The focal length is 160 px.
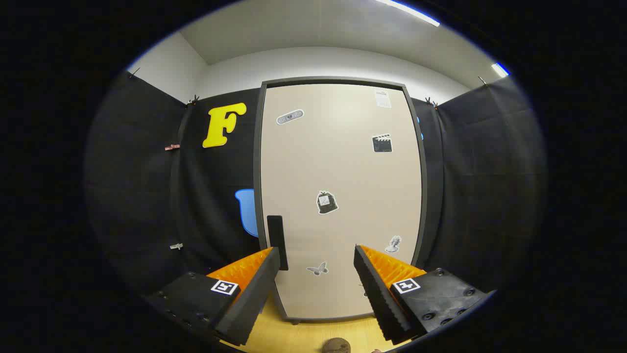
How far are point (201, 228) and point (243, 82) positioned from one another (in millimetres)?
1171

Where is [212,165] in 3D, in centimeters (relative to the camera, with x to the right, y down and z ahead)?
(-60.5, -11.6, 78.1)

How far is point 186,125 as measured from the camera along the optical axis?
0.77 meters

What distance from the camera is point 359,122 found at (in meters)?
0.32

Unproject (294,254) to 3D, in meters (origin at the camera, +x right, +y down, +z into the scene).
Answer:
(-0.051, 0.180, 0.320)

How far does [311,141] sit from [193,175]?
864mm

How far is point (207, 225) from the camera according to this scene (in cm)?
75.7

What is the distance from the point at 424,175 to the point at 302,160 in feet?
0.90

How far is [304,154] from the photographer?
32.0 centimetres

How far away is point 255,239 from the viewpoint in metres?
0.77

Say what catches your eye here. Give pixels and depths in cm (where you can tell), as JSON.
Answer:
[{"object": "pale bust", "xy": [393, 243], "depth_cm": 31.1}, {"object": "floor", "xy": [304, 334]}, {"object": "butterfly", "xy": [318, 269], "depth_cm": 31.9}, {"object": "clapperboard", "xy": [381, 143], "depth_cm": 31.3}, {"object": "pale label", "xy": [382, 98], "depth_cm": 31.5}]

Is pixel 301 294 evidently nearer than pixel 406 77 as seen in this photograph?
Yes

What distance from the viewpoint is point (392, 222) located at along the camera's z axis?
311 millimetres

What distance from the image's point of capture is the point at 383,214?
0.31 m

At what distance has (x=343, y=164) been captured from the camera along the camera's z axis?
0.32m

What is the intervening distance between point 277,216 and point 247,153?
610mm

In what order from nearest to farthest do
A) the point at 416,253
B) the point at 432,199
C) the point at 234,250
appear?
1. the point at 416,253
2. the point at 234,250
3. the point at 432,199

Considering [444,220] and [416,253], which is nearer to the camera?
[416,253]
